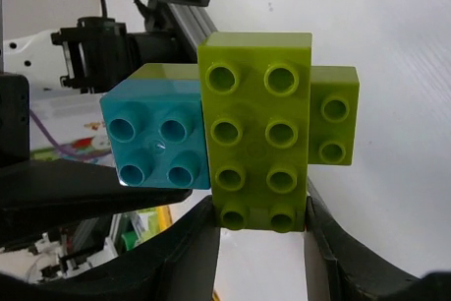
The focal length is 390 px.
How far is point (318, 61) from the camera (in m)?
0.34
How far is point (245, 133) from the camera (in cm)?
11.4
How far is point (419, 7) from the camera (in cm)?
25.5
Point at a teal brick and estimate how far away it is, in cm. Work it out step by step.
Position in the image: (155, 142)
Edge pixels: (148, 79), (160, 187)
Size in the image = sqrt((160 - 148)^2 + (187 - 79)^2) = 109 px
Physical size ≈ 3.6 cm
Depth = focal length * physical size / size in the image = 390 * 3.6 / 109 = 12.9 cm
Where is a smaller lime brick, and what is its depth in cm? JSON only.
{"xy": [332, 127], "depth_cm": 12.4}
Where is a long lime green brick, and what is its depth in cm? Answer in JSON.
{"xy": [253, 146], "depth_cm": 11.6}
